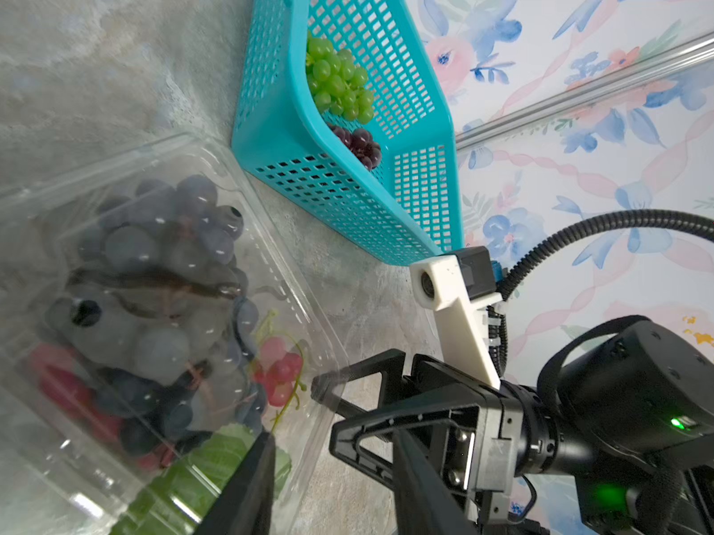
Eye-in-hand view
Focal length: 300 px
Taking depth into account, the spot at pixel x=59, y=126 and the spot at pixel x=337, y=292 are 9.9 in apart.
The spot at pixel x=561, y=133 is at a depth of 29.1 in.
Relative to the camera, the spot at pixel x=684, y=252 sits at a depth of 23.3 in.
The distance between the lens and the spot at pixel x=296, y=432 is 9.9 in.
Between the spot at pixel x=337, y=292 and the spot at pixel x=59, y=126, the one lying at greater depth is the spot at pixel x=337, y=292.
